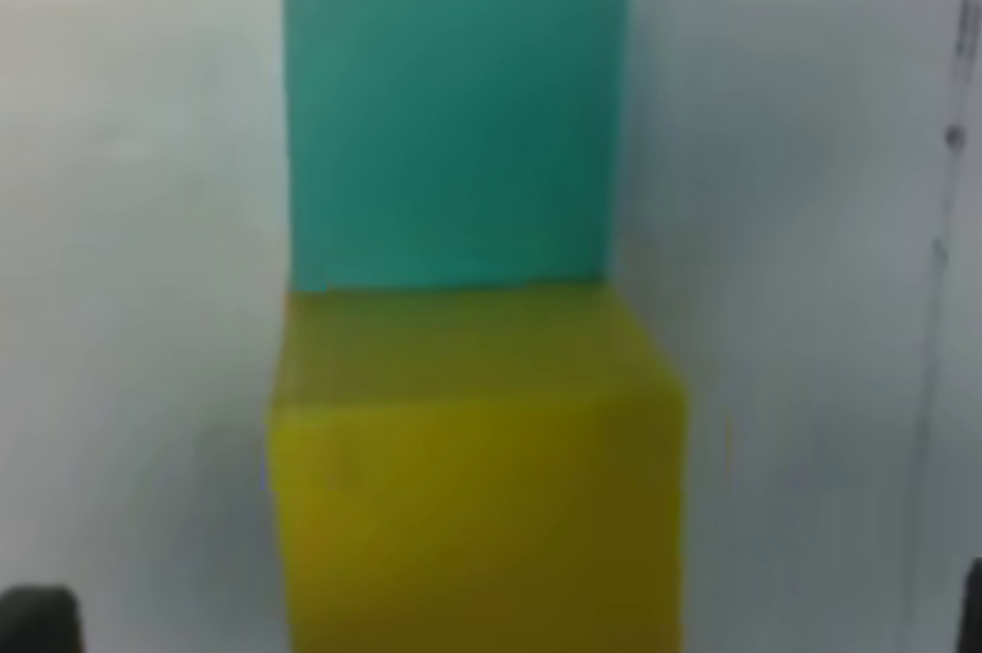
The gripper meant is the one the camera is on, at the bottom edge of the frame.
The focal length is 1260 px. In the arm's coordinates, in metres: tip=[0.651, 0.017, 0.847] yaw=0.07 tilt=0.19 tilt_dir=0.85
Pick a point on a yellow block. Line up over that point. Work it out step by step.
Yellow block: at (481, 531)
Spot straight below the gripper: (468, 584)
Error right in the picture ≈ 0.001 m
Error up in the picture ≈ 0.005 m
Picture right, in the arm's axes = (cos(yaw), sin(yaw)) = (cos(0.07), sin(0.07)) = (0.998, 0.070)
Picture up, in the arm's axes = (-sin(yaw), cos(yaw)) = (-0.070, 0.998)
Move = error right * picture right + error up * picture up = 0.001 * (0.998, 0.070) + 0.005 * (-0.070, 0.998) = (0.001, 0.005) m
Goal = tip + move = (0.651, 0.017) + (0.001, 0.005) = (0.652, 0.022) m
Length of the move = sqrt(0.001^2 + 0.005^2) = 0.005 m
Lined up to begin with (within 0.02 m)? 0.005 < 0.02, so yes
